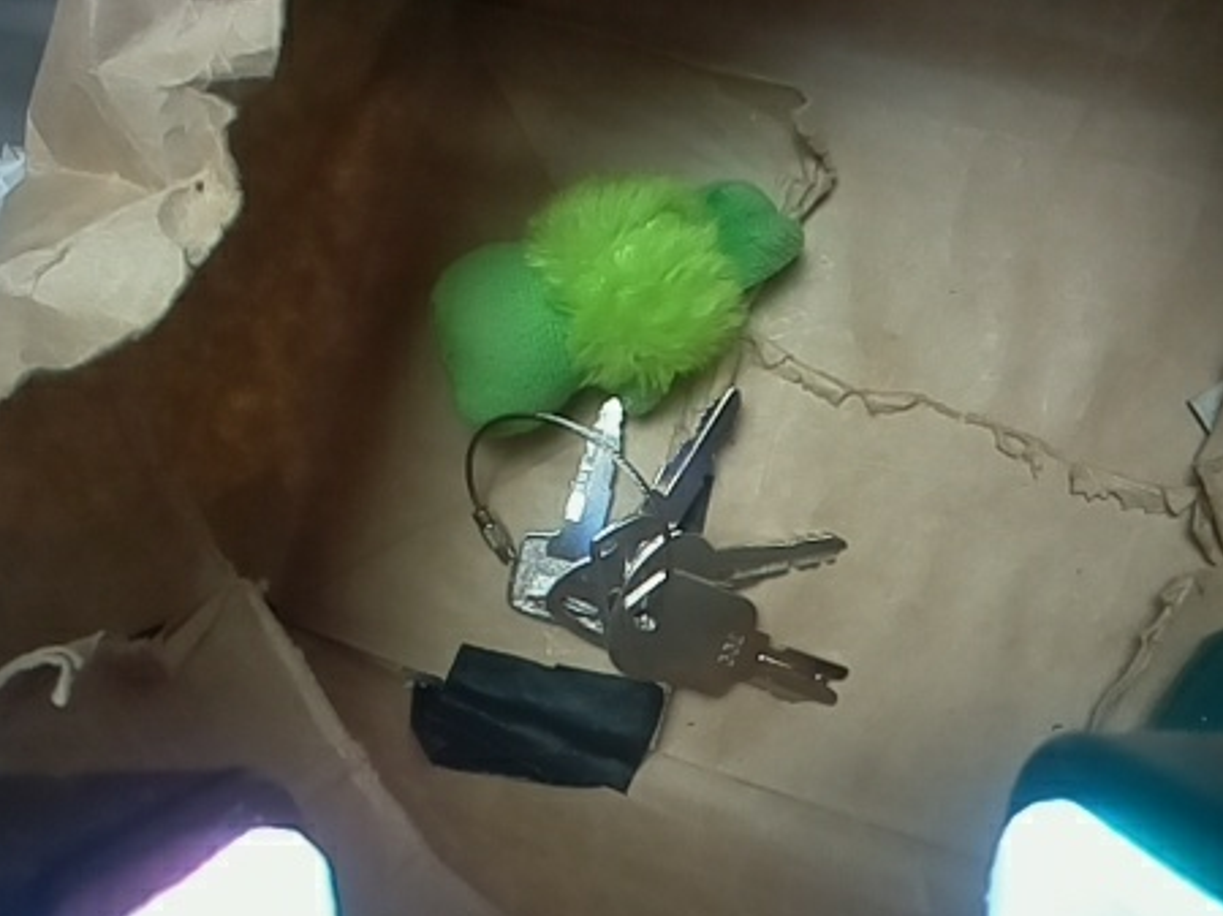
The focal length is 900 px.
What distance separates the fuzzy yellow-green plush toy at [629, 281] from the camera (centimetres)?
approx. 16.9 cm
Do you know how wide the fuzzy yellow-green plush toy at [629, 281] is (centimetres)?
approx. 4.5 cm
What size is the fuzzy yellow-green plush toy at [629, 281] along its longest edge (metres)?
approx. 0.066 m
